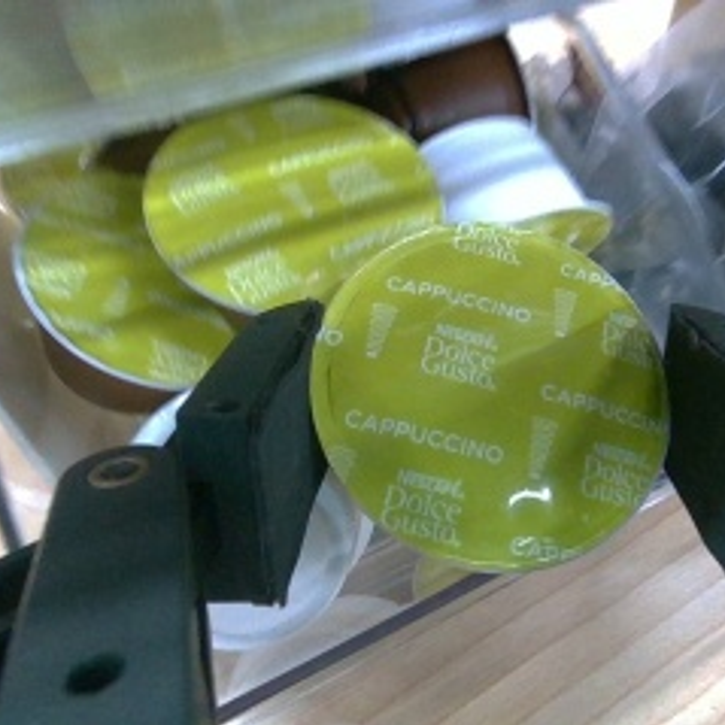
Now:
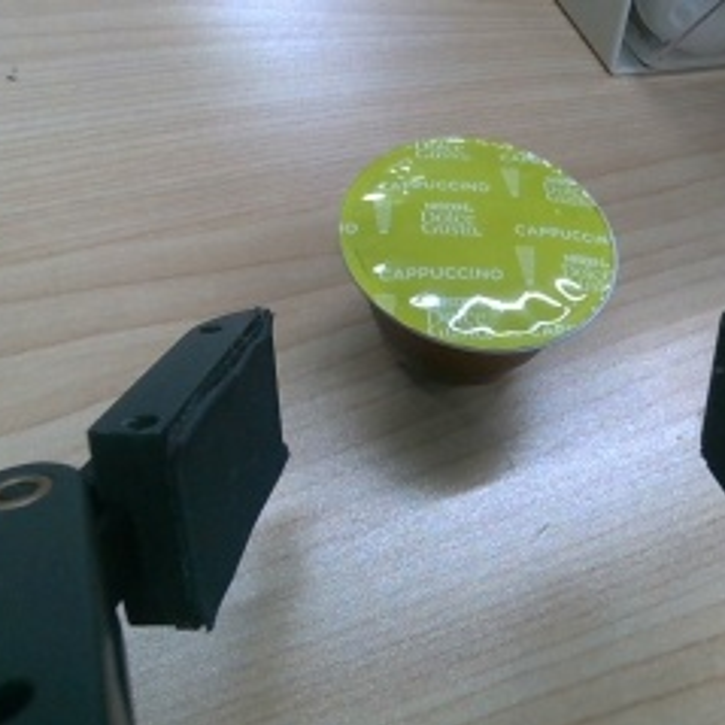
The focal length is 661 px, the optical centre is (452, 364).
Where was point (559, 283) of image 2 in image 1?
moved
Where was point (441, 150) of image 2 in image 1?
moved
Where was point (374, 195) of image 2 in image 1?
moved
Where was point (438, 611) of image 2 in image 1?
out of view
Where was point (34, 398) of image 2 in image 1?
out of view
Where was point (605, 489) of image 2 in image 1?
out of view
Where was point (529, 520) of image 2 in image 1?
out of view
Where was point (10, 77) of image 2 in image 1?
out of view
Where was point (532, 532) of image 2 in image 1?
out of view
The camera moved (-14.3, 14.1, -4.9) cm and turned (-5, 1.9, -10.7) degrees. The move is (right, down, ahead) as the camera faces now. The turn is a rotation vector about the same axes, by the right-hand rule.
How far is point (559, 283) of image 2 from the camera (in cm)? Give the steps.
Match in image 1: it moved, so can't triangulate
Estimated depth ≈ 12.1 cm
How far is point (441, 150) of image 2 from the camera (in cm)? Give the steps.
Match in image 1: it moved, so can't triangulate
Estimated depth ≈ 13.5 cm
